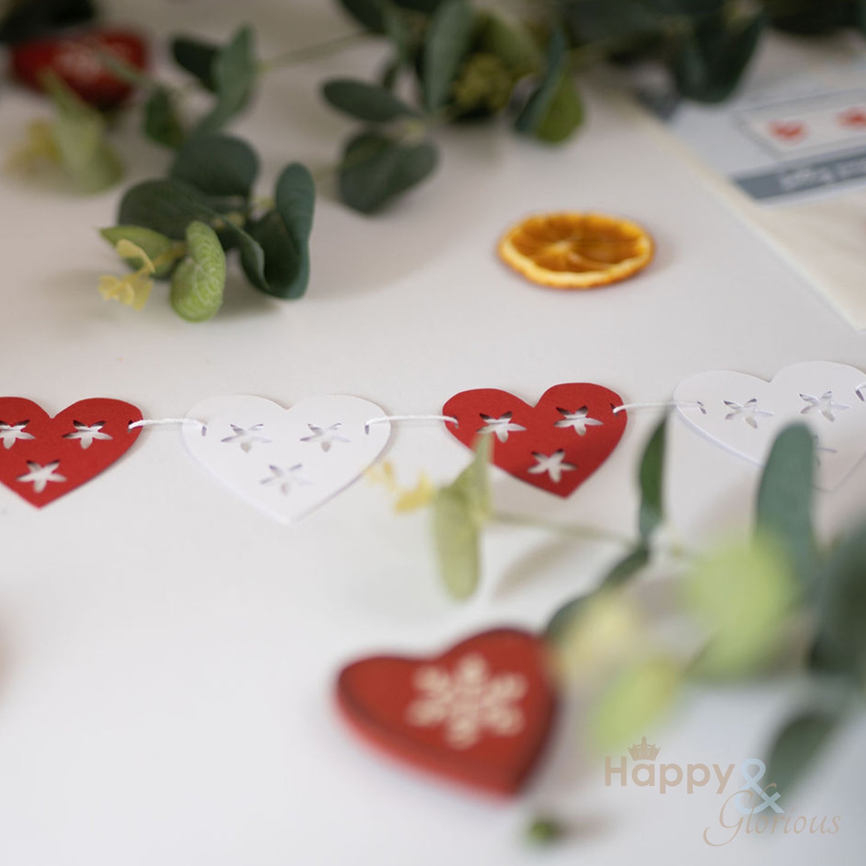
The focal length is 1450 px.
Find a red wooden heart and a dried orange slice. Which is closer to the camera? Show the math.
Red wooden heart: pixel (458, 708), depth ≈ 35.6 cm
Dried orange slice: pixel (575, 249), depth ≈ 50.2 cm
Depths: 35.6 < 50.2
Closer to the camera: red wooden heart
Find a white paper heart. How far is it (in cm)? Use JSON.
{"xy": [287, 449], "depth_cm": 43.0}
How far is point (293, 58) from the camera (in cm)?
63.8
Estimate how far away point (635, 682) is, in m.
0.339
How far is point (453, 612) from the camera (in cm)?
38.7
